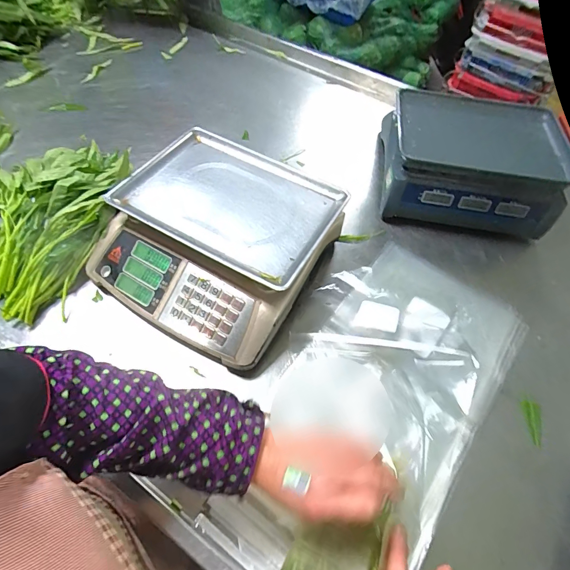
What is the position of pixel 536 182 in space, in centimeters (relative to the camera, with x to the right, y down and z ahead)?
(45.5, -18.5, 63.4)

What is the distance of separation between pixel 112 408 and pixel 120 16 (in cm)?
118.6

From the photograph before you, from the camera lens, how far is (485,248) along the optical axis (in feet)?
2.328

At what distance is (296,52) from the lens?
1056 millimetres

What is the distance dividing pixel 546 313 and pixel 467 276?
143 mm

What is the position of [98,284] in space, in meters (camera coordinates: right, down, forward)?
(-0.312, -0.001, 0.563)

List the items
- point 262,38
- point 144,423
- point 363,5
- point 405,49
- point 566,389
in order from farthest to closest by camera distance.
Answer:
point 405,49 > point 363,5 > point 262,38 > point 566,389 > point 144,423

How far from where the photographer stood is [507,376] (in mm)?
547

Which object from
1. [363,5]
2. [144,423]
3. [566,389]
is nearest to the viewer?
[144,423]

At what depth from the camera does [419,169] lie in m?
0.644

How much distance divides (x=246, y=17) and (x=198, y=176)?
198.5cm

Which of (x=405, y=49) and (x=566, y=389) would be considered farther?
(x=405, y=49)

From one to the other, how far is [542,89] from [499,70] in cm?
21.5

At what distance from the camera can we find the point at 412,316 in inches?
21.59

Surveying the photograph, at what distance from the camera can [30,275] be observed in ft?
1.734

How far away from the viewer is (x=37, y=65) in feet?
3.084

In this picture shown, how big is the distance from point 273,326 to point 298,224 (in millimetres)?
170

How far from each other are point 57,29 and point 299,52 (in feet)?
2.407

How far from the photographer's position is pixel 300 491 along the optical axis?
11.83 inches

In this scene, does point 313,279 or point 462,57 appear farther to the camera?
point 462,57

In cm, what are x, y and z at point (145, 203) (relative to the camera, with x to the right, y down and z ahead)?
(-23.0, -13.3, 55.6)

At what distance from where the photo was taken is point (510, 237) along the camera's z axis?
27.74 inches
